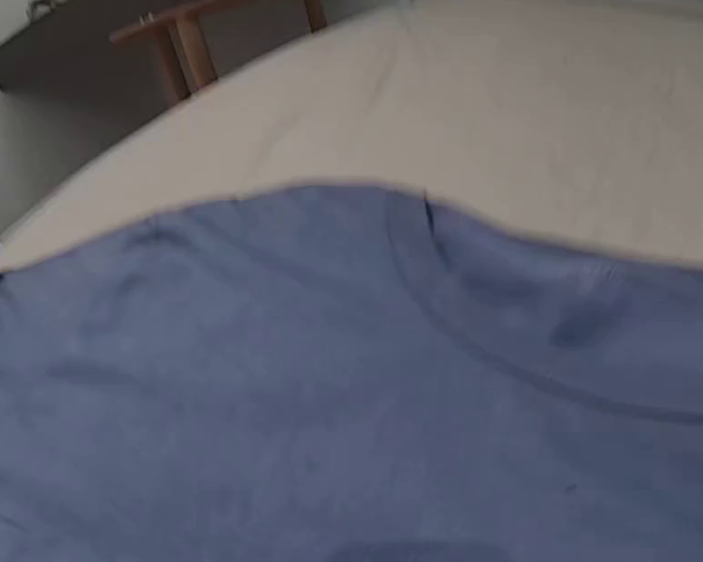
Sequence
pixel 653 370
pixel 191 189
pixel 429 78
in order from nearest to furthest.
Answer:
pixel 653 370 → pixel 191 189 → pixel 429 78

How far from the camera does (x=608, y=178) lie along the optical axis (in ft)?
0.845

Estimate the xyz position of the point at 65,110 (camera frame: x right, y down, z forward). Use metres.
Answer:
(-0.977, -0.643, 1.602)

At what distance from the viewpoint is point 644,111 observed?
33.4 cm

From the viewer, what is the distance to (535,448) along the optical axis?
5.42 inches

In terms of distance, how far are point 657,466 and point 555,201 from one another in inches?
6.11

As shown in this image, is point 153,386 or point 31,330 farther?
point 31,330

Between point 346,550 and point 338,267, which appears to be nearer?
point 346,550

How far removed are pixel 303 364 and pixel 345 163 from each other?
0.175 m

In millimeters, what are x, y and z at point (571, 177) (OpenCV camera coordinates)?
(115, -61, 263)

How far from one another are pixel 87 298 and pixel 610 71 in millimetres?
455

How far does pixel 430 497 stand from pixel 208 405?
0.092 metres

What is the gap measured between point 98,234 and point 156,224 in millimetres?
63

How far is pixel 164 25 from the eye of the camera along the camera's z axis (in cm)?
84.5

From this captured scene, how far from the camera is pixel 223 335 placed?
21.4cm

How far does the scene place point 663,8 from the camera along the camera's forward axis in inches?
28.61

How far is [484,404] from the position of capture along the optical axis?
0.155 meters

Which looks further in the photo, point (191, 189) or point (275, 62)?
point (275, 62)

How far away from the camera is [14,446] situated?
0.196 m

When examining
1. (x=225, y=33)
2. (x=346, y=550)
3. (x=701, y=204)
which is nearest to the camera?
(x=346, y=550)

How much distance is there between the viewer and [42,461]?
184 mm

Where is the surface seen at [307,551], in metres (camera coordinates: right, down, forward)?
(-0.014, 0.074, 0.128)

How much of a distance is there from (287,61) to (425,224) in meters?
0.501
